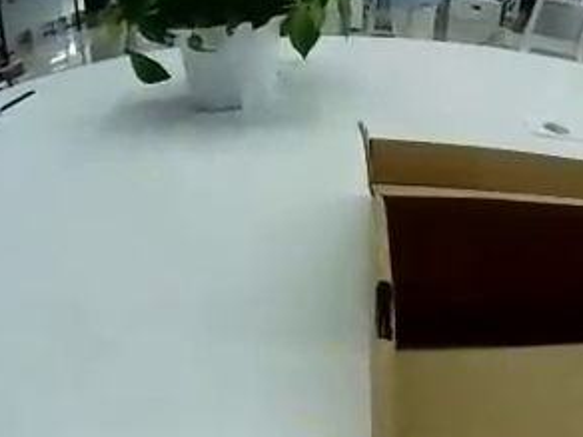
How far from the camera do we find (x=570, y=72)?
796 mm

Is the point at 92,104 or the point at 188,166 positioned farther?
the point at 92,104

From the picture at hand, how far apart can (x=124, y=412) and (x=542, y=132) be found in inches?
22.22

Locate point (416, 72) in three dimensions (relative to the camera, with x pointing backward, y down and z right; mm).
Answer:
(-721, -273, 218)

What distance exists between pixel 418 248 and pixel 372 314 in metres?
0.07

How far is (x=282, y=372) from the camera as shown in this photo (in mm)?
233

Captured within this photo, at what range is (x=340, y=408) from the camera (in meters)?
0.21

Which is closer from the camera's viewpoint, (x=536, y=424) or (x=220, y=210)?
(x=536, y=424)

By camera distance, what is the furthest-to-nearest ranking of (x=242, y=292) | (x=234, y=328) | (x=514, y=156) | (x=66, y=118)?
(x=66, y=118)
(x=514, y=156)
(x=242, y=292)
(x=234, y=328)

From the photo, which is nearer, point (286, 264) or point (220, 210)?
point (286, 264)

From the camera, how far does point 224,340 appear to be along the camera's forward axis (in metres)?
0.26

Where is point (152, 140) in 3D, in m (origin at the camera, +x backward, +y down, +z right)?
(-0.535, -0.104, -0.188)

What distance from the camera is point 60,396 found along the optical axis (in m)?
0.23

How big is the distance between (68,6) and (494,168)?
659.8 cm

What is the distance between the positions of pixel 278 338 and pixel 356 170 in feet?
0.72

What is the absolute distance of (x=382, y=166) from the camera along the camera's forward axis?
353 mm

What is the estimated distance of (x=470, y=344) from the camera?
0.23 metres

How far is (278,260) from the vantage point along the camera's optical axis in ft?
1.04

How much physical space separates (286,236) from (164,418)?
17.3 centimetres

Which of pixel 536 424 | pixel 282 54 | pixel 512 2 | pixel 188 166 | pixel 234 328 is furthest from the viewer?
pixel 512 2

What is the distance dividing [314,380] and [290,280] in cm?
8.5

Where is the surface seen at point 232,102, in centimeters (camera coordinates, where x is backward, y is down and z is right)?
(-59.0, -16.5, -9.0)

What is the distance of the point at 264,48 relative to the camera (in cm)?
55.6
